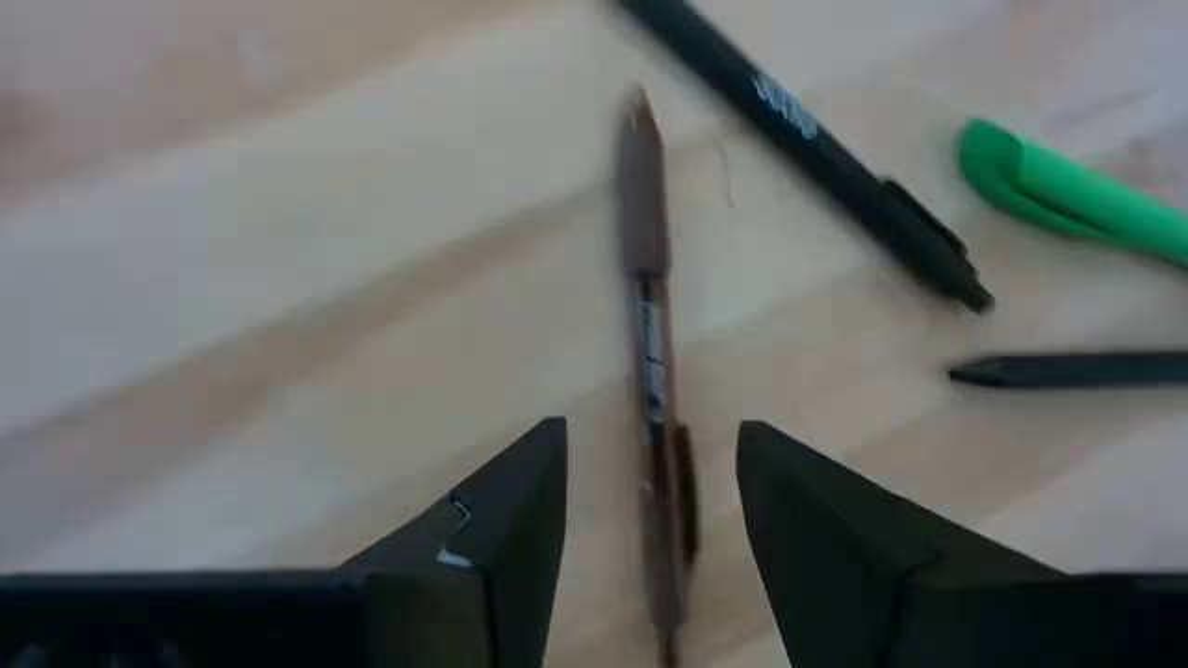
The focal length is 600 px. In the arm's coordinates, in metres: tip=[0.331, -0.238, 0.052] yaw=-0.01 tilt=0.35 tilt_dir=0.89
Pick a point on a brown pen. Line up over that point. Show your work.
Brown pen: at (648, 353)
Spot straight below the gripper: (605, 406)
Error right in the picture ≈ 0.010 m
Error up in the picture ≈ 0.013 m
Picture right, in the arm's axes = (cos(yaw), sin(yaw)) = (cos(-0.01), sin(-0.01)) = (1.000, -0.010)
Picture up, in the arm's axes = (-sin(yaw), cos(yaw)) = (0.010, 1.000)
Move = error right × picture right + error up × picture up = 0.010 × (1.000, -0.010) + 0.013 × (0.010, 1.000) = (0.010, 0.013) m
New position = tip + move = (0.331, -0.238) + (0.010, 0.013) = (0.341, -0.225) m
Distance to move = √(0.010² + 0.013²) = 0.016 m
Lined up before moving (within 0.02 m)? 0.016 < 0.02, so yes
